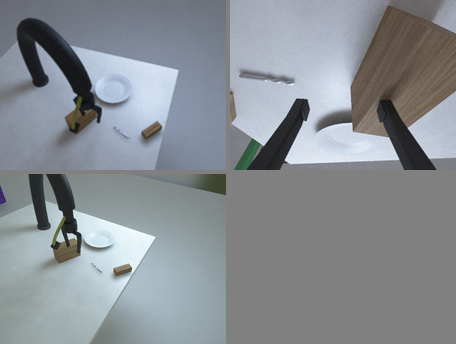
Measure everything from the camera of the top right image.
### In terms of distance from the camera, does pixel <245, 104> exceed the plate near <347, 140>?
no

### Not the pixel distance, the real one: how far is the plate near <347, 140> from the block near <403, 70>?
approximately 33.4cm

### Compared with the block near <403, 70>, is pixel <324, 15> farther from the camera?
yes

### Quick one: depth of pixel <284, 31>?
approximately 15.7cm

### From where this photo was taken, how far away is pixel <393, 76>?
approximately 9.5cm

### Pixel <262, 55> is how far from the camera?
approximately 18.0cm

